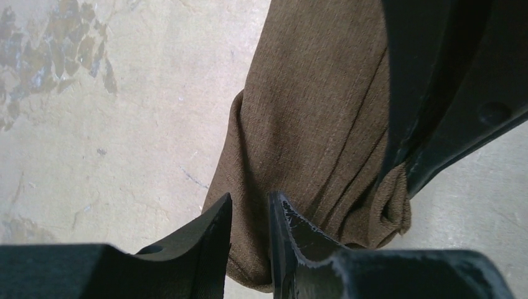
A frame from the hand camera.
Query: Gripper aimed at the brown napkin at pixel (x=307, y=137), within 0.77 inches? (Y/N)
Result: N
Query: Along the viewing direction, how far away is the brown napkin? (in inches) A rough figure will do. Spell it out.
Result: Seven inches
